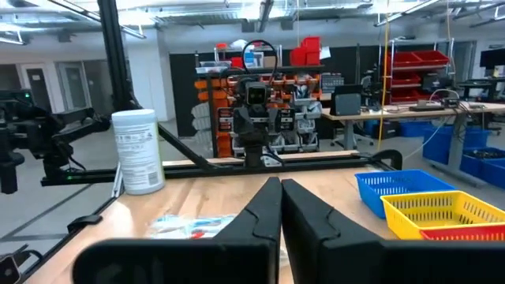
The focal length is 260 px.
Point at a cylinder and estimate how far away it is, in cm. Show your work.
Location: (134, 122)
Edge pixels: (133, 110), (144, 193)
Apparent span = √((144 − 133)² + (193 − 110)²) = 84 px
Real span ≈ 21.1 cm
Distance = focal length × real span ÷ apparent span = 260 × 21.1 ÷ 84 = 65.3 cm
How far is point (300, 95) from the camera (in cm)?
231.2
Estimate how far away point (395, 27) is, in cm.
461.3
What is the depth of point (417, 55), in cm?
400.1
